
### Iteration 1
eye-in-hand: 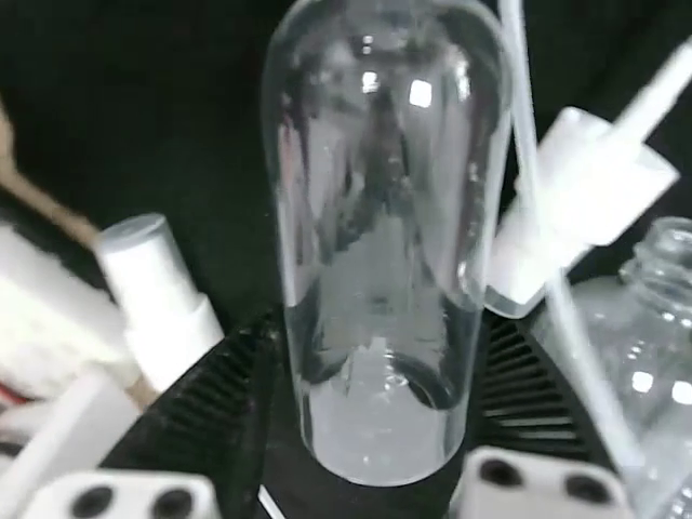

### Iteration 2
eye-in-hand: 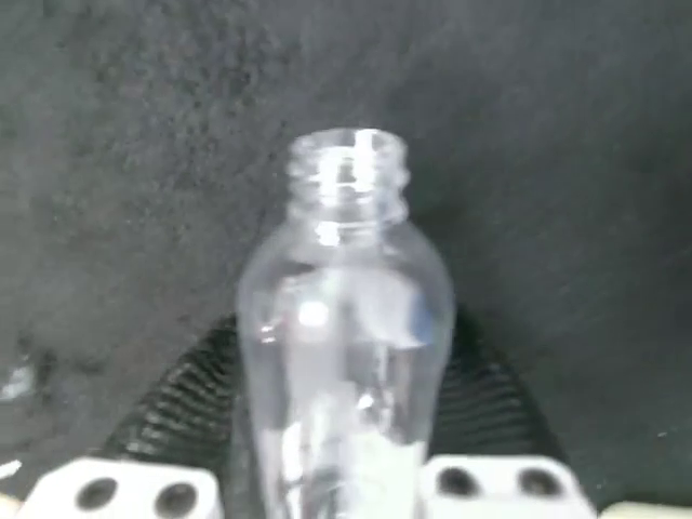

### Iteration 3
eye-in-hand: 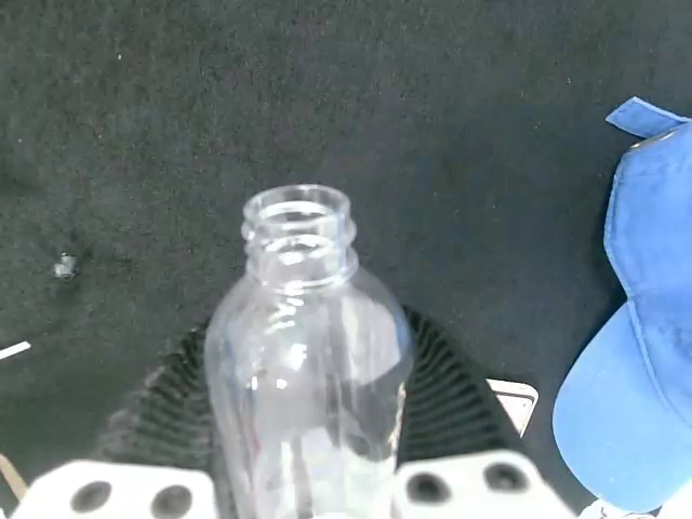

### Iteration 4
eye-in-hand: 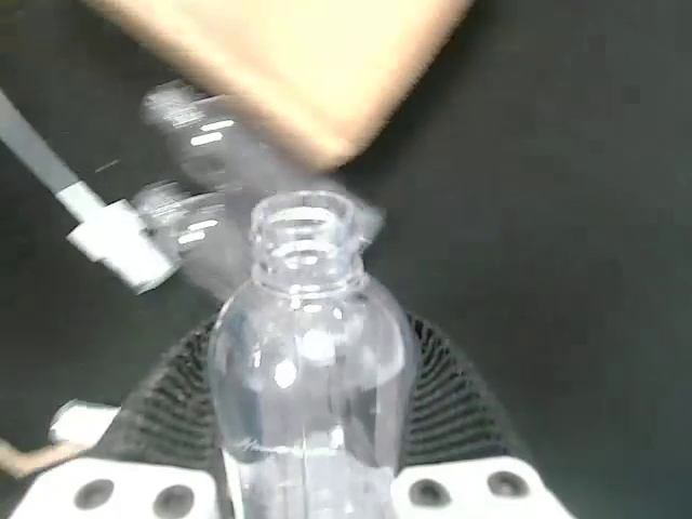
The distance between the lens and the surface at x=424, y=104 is twenty-six centimetres.
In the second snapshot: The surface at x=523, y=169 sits ten centimetres from the camera.
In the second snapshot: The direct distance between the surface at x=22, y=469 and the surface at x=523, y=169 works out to twenty-one centimetres.
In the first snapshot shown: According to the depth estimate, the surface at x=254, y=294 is fourteen centimetres from the camera.
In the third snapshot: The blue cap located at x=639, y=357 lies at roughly twenty-six centimetres from the camera.
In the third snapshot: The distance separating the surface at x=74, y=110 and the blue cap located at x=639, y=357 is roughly thirty centimetres.
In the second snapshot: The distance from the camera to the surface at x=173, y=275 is thirteen centimetres.
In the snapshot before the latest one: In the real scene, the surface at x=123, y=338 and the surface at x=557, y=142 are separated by twenty-three centimetres, point to point.
